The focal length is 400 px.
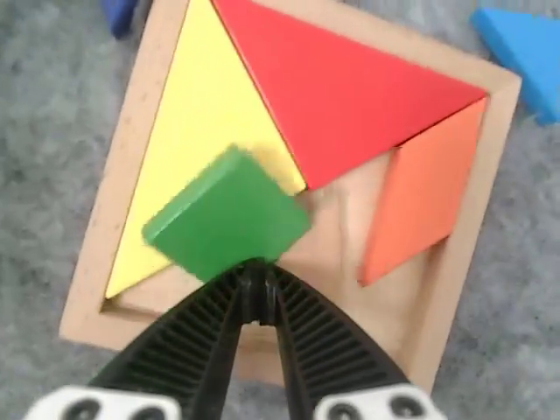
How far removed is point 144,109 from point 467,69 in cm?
10.5

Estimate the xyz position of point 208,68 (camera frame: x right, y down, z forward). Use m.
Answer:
(-0.020, -0.042, 0.122)

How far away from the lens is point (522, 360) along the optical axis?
15.2 cm

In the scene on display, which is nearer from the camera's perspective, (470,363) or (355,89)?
(355,89)

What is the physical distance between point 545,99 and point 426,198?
55mm

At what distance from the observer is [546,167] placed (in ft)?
0.49

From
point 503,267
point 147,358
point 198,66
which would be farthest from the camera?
point 503,267

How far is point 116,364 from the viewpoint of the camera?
0.272 feet

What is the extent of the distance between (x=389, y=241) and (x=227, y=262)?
0.06 metres

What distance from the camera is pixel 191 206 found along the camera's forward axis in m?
0.12

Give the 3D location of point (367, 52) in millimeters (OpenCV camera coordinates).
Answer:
(29, -49, 128)

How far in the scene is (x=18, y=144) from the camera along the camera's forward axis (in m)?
0.12

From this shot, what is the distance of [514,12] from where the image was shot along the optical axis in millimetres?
136

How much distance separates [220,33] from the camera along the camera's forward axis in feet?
0.40

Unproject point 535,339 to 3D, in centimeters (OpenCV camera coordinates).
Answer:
(9.9, 5.1, 15.2)

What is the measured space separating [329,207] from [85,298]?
0.08 meters

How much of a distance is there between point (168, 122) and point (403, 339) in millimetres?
107

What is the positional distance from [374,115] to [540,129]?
0.07 m

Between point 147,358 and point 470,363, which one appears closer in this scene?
point 147,358

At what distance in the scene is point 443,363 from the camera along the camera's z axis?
147 millimetres

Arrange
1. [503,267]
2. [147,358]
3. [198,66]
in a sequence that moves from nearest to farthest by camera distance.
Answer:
1. [147,358]
2. [198,66]
3. [503,267]

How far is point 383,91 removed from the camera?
12.9 cm

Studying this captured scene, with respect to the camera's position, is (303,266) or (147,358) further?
(303,266)
